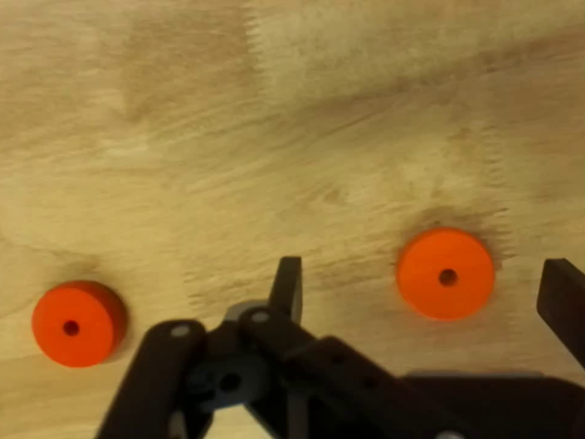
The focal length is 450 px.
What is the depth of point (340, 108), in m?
0.176
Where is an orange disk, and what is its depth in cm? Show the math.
Pixel: (444, 266)
Endpoints: (402, 252), (489, 296)
Apparent size = sqrt((489 - 402)^2 + (296 - 252)^2) = 97 px
Real size ≈ 3.8 cm
Distance = focal length * real size / apparent size = 450 * 3.8 / 97 = 17.6 cm
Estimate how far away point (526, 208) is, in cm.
17.7
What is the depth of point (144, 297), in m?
0.195
